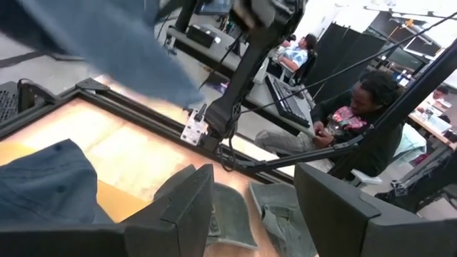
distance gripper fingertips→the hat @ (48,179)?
292 millimeters
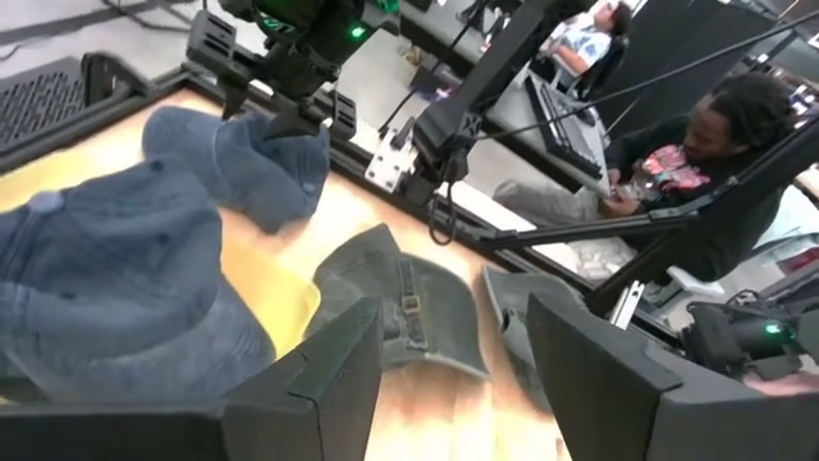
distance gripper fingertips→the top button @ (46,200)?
275 millimeters
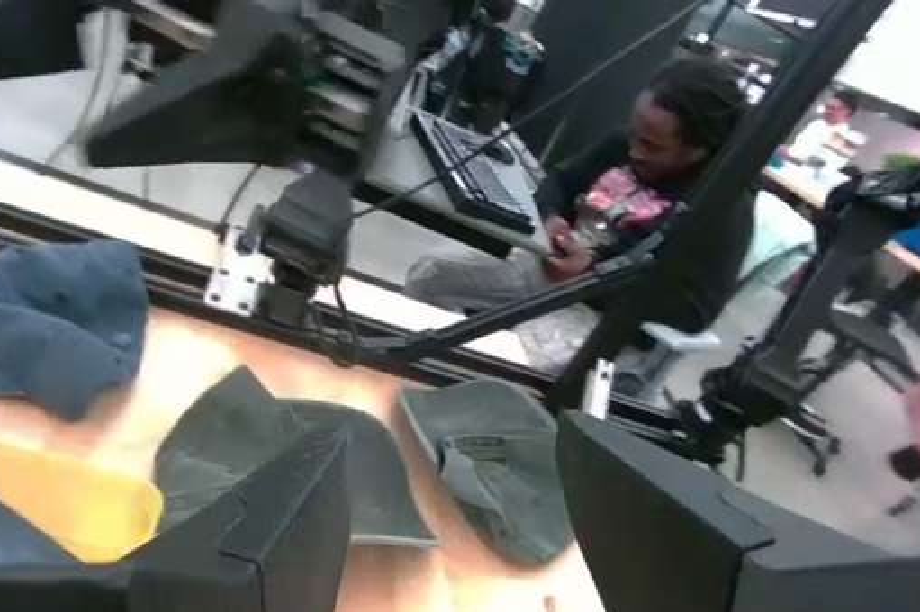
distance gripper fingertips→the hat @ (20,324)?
440 millimeters
